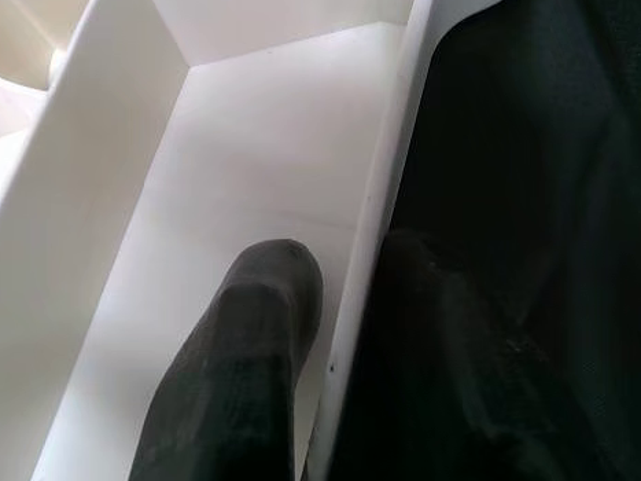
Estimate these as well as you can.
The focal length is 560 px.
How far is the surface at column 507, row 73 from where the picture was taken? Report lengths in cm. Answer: 13.3
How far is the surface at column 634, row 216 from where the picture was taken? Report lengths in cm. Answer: 11.7
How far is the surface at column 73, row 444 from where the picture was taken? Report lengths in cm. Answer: 11.0
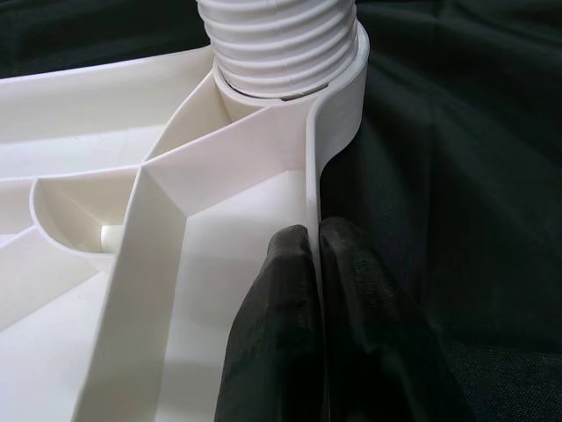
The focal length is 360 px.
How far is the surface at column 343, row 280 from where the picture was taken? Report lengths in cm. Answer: 6.7
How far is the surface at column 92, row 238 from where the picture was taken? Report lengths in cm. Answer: 16.2
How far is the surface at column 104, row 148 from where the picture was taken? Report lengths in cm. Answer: 21.2
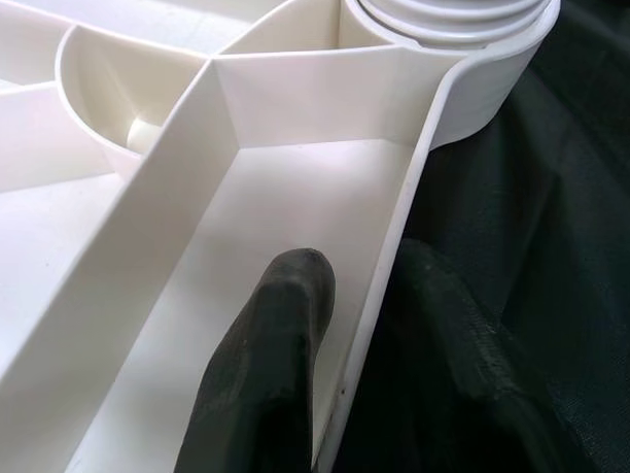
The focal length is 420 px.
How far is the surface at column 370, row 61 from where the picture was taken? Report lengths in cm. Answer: 11.5
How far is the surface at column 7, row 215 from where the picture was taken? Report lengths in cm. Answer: 14.3
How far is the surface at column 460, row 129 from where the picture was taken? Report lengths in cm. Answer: 14.1
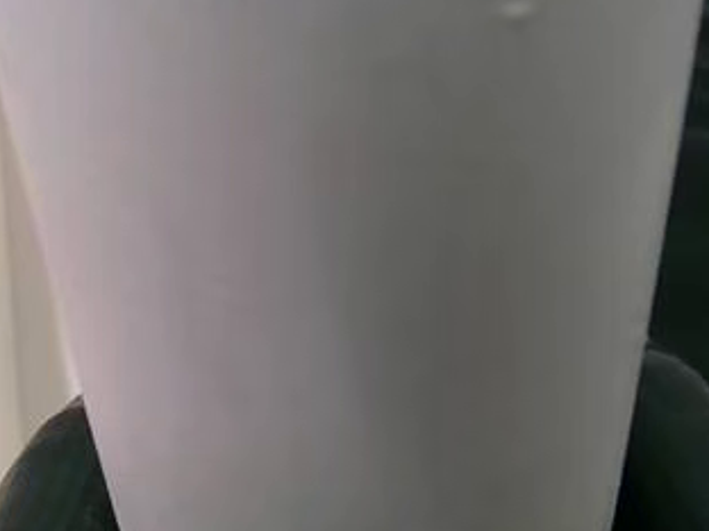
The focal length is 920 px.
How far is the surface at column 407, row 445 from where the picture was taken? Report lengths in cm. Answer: 5.2
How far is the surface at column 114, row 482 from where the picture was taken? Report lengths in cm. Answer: 5.9
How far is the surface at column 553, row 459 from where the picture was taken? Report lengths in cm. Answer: 5.5
